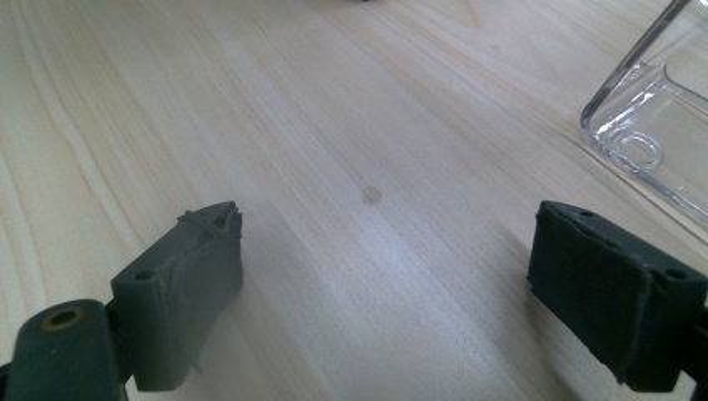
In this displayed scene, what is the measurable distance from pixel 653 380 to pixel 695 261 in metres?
0.06

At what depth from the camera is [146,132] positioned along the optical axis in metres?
0.13

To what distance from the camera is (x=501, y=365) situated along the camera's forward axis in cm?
9.0

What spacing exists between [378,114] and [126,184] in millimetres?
88

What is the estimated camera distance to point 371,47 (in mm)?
147

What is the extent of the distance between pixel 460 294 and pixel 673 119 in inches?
4.11

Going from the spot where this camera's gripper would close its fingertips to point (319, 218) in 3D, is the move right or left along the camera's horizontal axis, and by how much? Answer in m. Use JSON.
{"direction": "left", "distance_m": 0.019}

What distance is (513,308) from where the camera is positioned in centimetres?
9.7

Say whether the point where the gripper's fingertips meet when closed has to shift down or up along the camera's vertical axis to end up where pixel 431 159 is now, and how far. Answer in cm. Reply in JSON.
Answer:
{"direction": "up", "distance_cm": 2.0}

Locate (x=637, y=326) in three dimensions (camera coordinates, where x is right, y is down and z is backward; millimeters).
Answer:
(48, 22, -61)

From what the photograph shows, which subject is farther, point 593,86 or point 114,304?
point 593,86

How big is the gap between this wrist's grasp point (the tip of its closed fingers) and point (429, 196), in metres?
0.02

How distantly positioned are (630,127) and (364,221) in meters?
0.10

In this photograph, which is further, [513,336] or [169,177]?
[169,177]

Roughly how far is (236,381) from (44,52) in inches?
6.21

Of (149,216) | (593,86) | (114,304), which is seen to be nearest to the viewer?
(114,304)

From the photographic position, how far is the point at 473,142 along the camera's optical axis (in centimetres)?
12.3

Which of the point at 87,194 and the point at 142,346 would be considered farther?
the point at 87,194

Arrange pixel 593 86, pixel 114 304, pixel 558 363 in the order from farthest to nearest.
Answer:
1. pixel 593 86
2. pixel 558 363
3. pixel 114 304

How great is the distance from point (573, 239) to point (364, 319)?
5.3 cm

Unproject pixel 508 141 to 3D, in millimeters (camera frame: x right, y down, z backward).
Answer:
(53, -20, -124)

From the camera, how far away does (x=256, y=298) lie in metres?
0.10

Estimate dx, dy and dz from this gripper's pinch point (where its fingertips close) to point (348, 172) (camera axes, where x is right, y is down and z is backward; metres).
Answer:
(-0.011, -0.015, -0.006)

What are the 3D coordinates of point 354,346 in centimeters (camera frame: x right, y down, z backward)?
(0.0, 3.7, -9.3)

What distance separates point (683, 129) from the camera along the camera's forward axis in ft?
0.41

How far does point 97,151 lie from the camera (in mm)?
125

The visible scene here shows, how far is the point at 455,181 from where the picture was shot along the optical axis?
116 mm
